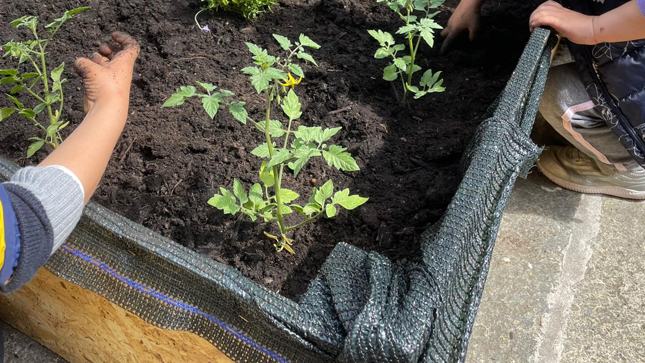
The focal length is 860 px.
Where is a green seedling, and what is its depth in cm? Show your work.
Pixel: (35, 81)
Edge pixels: (35, 16), (35, 151)
Size in pixels = 151 - 16 = 135 px
Real size ≈ 15.0 cm
Distance = focal length × real size / size in pixels = 860 × 15.0 / 135 = 95.6 cm
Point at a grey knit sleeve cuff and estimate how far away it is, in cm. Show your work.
Pixel: (54, 197)
Edge pixels: (35, 166), (73, 228)
Size in pixels = √((73 - 35)² + (228 - 166)²) = 73 px
Real size ≈ 6.3 cm
Distance = focal length × real size / size in pixels = 860 × 6.3 / 73 = 74.2 cm
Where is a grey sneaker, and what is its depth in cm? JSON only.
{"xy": [594, 175], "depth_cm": 119.1}
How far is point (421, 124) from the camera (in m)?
1.081
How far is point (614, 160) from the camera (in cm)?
115.1
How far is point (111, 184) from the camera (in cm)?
96.2
